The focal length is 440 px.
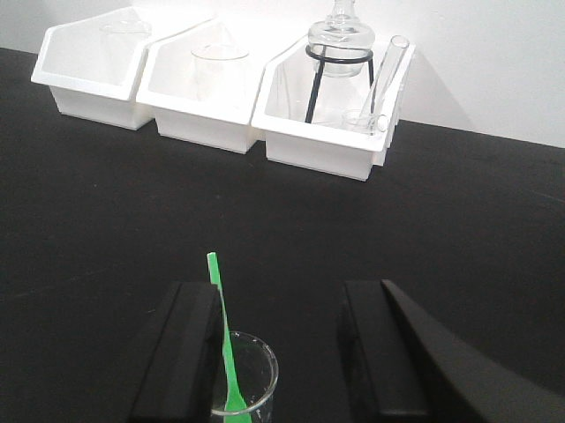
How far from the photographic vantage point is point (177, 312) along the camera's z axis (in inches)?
4.12

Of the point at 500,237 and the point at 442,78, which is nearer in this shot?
the point at 500,237

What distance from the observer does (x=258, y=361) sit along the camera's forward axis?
25.2 cm

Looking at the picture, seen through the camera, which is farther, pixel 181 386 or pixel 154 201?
pixel 154 201

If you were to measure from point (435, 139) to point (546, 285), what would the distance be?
28.2 centimetres

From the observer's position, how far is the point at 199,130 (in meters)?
0.559

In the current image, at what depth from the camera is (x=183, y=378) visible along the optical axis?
83 mm

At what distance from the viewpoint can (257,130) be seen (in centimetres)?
56.6

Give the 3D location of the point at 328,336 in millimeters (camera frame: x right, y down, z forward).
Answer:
(36, 105, 332)

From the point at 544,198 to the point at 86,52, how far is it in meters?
0.637

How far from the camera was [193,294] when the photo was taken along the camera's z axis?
0.113m

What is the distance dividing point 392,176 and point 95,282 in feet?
1.134

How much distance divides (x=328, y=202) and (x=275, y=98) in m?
0.145

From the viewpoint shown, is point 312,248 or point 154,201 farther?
point 154,201

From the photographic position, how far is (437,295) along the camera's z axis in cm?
37.1

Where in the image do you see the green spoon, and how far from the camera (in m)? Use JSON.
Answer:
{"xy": [229, 359], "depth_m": 0.249}

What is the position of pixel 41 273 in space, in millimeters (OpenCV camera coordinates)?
(-204, 64, 372)

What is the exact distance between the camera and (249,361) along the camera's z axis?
255mm

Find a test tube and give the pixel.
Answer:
(388, 76)
